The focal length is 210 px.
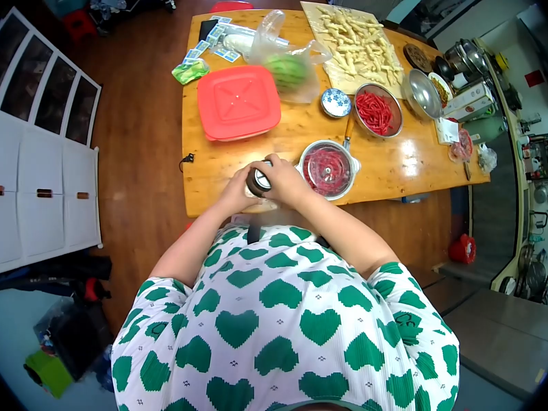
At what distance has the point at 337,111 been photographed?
683mm

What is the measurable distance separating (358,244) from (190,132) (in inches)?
23.79

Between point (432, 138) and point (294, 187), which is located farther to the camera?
point (432, 138)

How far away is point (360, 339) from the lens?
180mm

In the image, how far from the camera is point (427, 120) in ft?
2.50

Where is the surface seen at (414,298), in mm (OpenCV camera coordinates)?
(209, 142, 241)

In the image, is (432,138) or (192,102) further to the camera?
(432,138)

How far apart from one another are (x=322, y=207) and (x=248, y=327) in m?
0.30

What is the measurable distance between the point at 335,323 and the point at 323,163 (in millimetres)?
490

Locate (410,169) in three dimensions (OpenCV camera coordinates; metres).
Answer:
(0.572, -0.144, 0.747)

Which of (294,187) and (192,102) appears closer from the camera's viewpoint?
(294,187)

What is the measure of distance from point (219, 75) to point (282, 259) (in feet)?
1.72

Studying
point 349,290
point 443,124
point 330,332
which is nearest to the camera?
point 330,332

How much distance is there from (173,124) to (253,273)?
1358mm

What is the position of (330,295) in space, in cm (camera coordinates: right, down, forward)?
(6.9, 11.1, 23.8)

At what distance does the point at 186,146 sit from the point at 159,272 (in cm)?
44.3

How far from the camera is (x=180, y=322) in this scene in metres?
0.21

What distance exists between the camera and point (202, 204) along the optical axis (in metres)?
0.65

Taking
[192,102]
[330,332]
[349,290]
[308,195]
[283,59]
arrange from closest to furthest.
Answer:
[330,332]
[349,290]
[308,195]
[283,59]
[192,102]

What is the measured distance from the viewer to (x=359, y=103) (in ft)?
2.26

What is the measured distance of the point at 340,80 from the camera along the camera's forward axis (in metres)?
0.68

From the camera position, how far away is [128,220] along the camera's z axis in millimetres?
1323

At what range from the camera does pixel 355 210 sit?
5.253 ft
